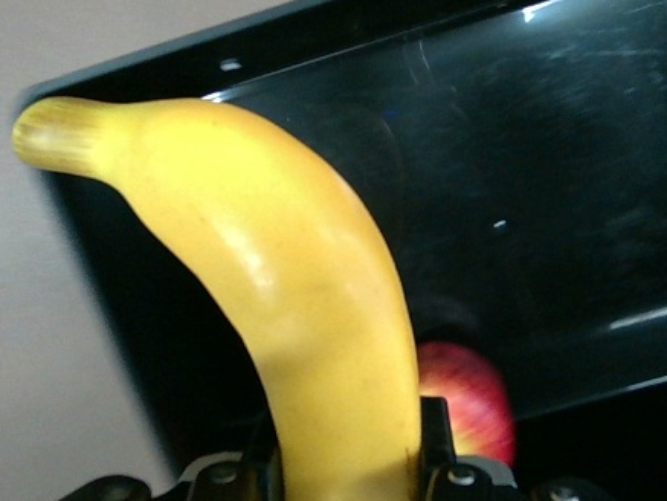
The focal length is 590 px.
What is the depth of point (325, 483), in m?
0.130
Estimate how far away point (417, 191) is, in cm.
30.5
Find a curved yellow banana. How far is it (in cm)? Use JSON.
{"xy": [278, 239], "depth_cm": 12.3}
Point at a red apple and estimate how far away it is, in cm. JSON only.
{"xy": [455, 373], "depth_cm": 27.9}
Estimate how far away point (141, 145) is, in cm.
12.9
